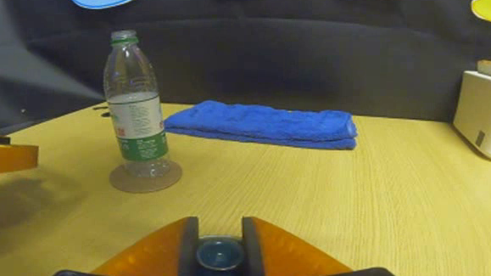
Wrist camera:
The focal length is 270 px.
Tell me if the bottle would slide into a 10 centimetres opening without touching the sides. (yes/no) yes
What distance is the coaster near (128, 183) from the camera at, in cm? Digits only. 35.0
How far back from the lens is the bottle, in cm? Digits only. 31.1
